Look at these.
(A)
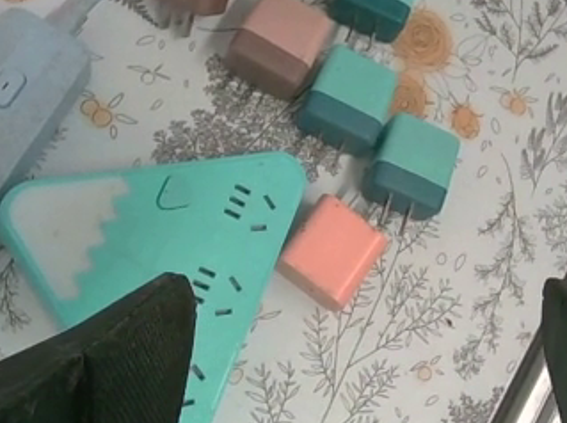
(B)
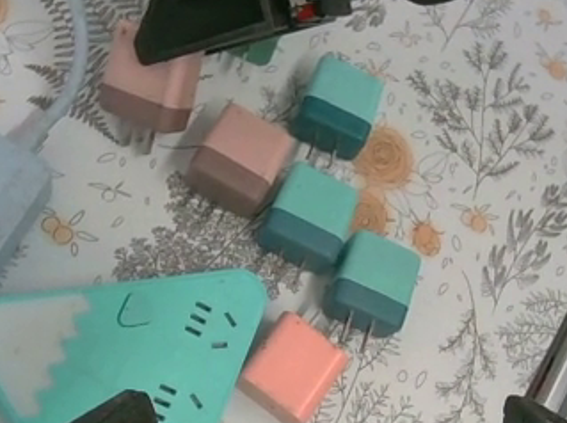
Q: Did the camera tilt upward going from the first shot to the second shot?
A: Yes
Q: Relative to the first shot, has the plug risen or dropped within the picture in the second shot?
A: Dropped
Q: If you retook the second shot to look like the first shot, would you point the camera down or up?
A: Down
